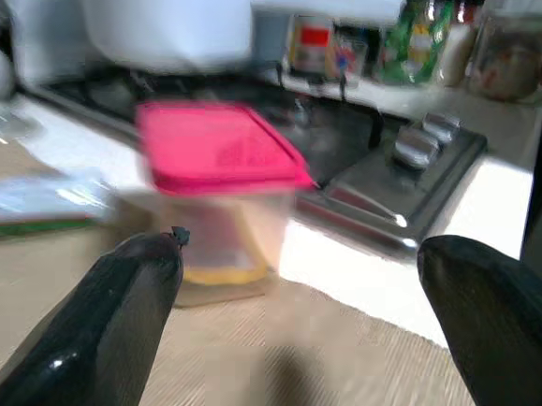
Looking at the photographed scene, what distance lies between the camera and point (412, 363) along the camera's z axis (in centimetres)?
15.5

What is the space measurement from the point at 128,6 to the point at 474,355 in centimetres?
40.4

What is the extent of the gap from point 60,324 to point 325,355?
117mm

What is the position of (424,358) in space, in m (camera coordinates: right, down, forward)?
(0.064, 0.065, 0.158)

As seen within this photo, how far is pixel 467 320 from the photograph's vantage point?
0.260ft

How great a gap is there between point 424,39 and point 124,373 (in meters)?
0.695

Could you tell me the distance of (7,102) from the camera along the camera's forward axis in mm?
382

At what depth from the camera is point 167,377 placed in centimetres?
13.6

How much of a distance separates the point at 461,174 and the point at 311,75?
38.6cm

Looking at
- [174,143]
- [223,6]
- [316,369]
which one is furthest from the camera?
[223,6]

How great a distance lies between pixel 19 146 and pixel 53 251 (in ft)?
0.491

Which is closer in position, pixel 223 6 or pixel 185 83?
pixel 223 6

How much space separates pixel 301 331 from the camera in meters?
0.163

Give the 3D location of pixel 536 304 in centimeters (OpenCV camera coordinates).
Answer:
(4.4, 1.7, 6.3)

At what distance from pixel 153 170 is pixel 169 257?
0.066m

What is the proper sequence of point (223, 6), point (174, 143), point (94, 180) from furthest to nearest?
1. point (223, 6)
2. point (94, 180)
3. point (174, 143)

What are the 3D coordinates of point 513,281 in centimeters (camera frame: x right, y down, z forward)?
(4.4, 1.4, 6.9)

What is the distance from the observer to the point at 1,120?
0.334 meters

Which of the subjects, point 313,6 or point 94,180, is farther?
point 313,6

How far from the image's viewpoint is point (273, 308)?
0.173 m

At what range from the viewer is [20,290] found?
16.7 cm

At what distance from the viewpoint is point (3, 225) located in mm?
192

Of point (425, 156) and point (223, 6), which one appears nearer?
point (425, 156)
